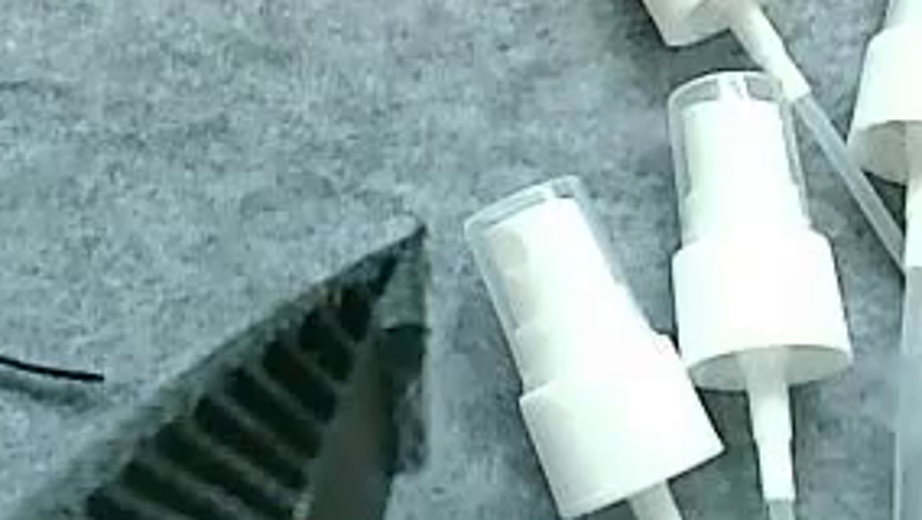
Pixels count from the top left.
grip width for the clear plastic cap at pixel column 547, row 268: 17mm
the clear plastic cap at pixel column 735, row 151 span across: 18mm
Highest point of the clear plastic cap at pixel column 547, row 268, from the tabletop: 21mm
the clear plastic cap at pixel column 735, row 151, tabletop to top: 16mm
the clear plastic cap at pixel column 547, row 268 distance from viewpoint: 193mm
